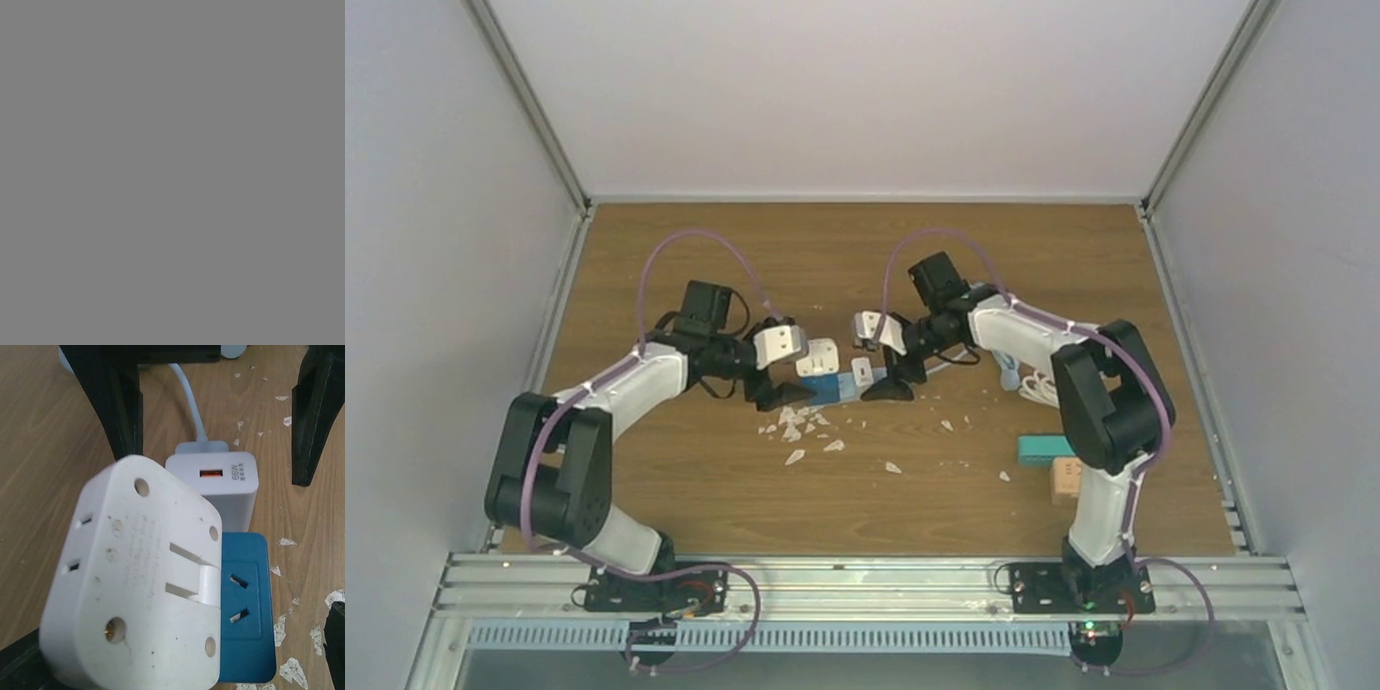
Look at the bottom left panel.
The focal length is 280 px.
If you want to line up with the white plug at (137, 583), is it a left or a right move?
It's left for the white plug at (137, 583).
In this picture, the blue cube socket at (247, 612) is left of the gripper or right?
Looks like right.
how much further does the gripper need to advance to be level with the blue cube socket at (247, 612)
The blue cube socket at (247, 612) is 1.1 cm ahead.
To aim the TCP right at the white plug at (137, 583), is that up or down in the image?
Shift up.
